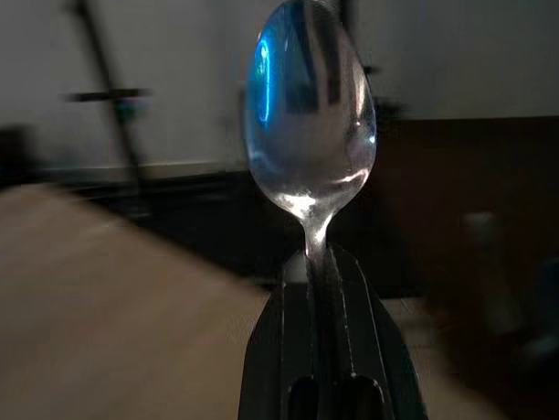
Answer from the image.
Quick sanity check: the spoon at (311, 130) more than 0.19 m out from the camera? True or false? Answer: false
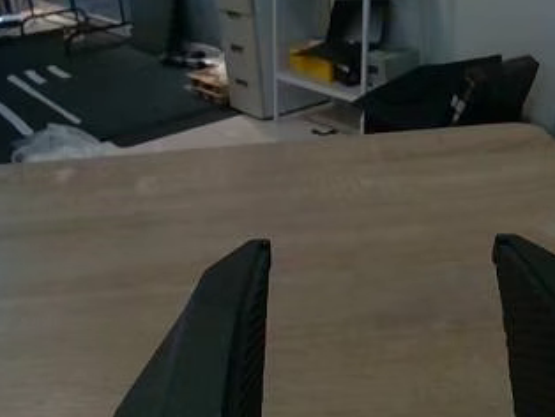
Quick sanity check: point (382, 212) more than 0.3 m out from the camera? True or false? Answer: true
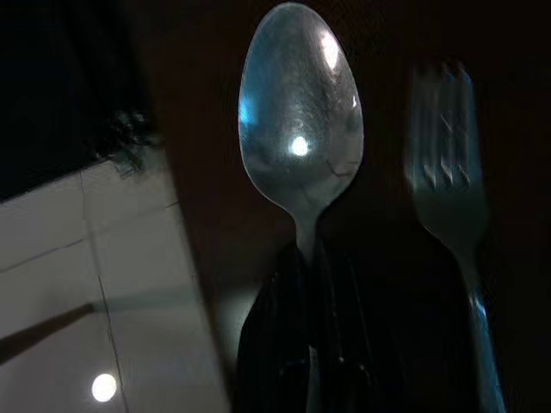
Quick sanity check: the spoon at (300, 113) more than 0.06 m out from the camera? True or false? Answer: true
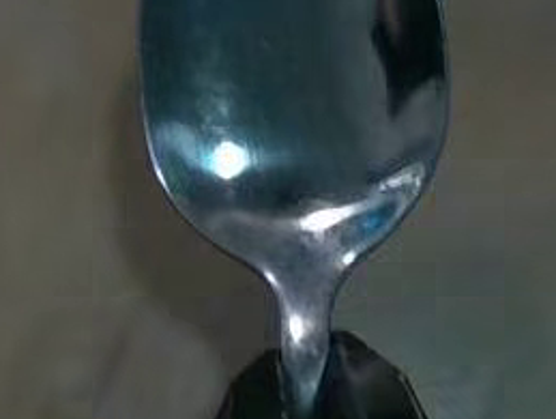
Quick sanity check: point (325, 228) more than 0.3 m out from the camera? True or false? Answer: false
